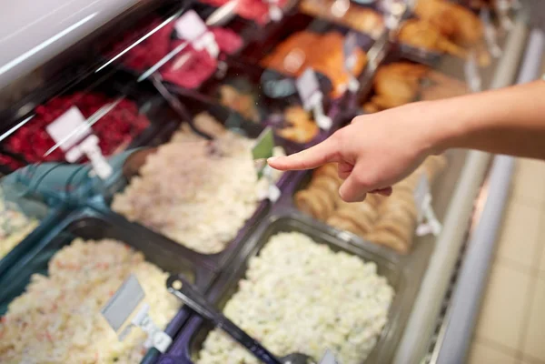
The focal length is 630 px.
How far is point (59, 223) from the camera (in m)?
1.00
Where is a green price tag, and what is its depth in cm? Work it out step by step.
Pixel: (262, 149)
Edges: (258, 176), (268, 127)
Span in pixels = sqrt((268 - 258)^2 + (176 - 127)^2) = 50 px
Actual span ≈ 7.1 cm
Distance from the camera = focal length * actual span / span in pixels = 630 * 7.1 / 50 = 89.5 cm
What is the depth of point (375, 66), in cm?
131.6
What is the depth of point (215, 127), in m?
1.17
